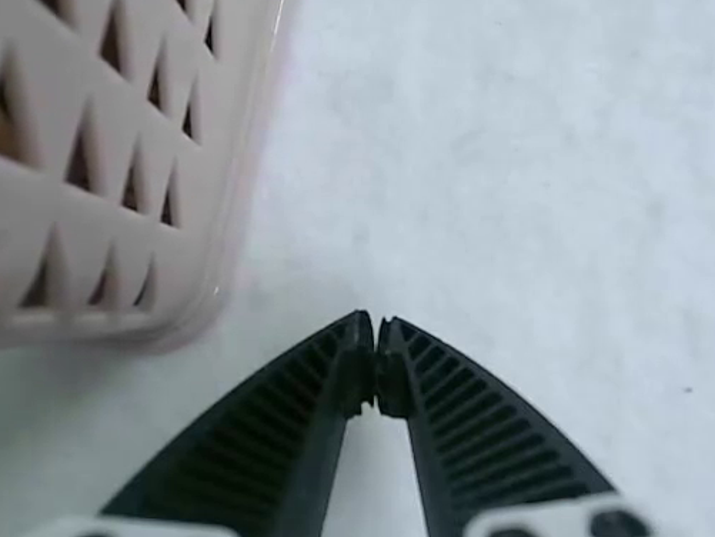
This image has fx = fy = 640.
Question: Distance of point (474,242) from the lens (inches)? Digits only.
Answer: 5.6

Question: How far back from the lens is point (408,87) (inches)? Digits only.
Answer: 5.7

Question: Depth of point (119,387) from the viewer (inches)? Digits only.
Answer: 5.6

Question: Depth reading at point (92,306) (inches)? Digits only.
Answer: 3.5

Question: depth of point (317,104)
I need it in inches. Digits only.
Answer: 5.7

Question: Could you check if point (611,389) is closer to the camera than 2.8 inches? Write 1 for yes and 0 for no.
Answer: 0

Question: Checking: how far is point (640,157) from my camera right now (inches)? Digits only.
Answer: 5.6

